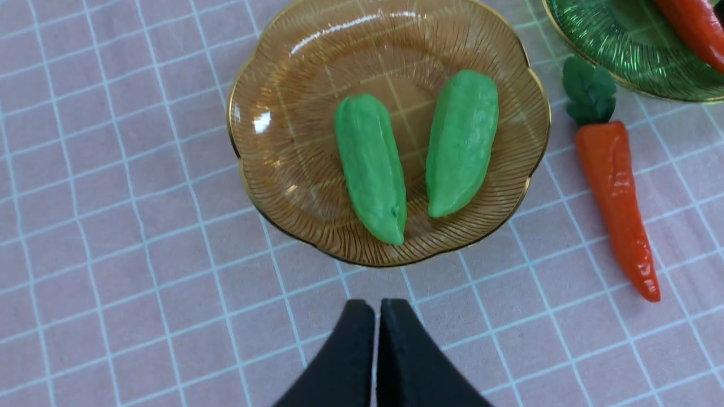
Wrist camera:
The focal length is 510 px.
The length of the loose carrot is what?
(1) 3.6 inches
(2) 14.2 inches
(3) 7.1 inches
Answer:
3
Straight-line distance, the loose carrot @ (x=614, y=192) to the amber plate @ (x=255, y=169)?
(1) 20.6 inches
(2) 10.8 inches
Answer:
2
